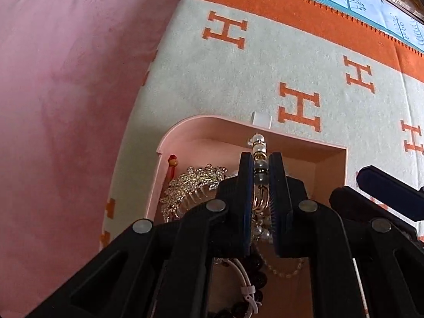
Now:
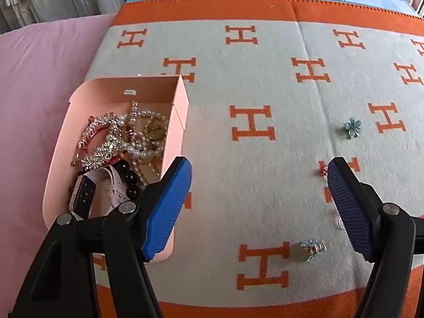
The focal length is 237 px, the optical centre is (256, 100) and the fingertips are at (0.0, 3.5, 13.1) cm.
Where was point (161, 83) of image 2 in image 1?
[311, 147]
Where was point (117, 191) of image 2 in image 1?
[254, 298]
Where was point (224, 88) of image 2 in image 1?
[351, 147]
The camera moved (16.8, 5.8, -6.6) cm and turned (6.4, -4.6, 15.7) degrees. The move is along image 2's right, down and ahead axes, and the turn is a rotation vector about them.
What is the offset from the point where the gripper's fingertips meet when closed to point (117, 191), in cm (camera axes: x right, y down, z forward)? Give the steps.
Match in image 1: (254, 298)
Lens distortion: too large to triangulate
Depth by eye ≈ 17.3 cm
Right of the camera ≈ -12.3 cm
Down from the camera ≈ 8.0 cm
Offset = (right, down, depth) - fingertips = (-12.3, 8.0, 17.3) - (0.0, 3.5, 13.1) = (-12.3, 4.5, 4.2) cm
Would the fingertips close on that exact spot? no
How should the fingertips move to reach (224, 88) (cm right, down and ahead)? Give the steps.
Match in image 1: (351, 147)
Lens distortion: small
Corrected for the turn = (351, 147) rotated by (-6.4, 4.6, -15.7) degrees = (390, 145)
Shift in x = 390 - 224 = 166 px
Pixels from centre = 390 - 256 = 134 px
Depth = (focal length * move right - pixels from centre * move ahead) / shift = (237 * 16.8 - 134 * (-6.6)) / 166 = (3981.6 - (-884.4)) / 166 = 4866 / 166 = 29.3 cm
Right of the camera = (x - centre x) * depth / focal length = (224 - 256) * 29.3 / 237 = -4.0 cm
Down from the camera = (y - centre y) * depth / focal length = (88 - 100) * 29.3 / 237 = -1.5 cm
Offset = (right, down, depth) - fingertips = (-4.0, -1.5, 29.3) - (0.0, 3.5, 13.1) = (-4.0, -5.0, 16.2) cm
Would the fingertips close on that exact spot? no
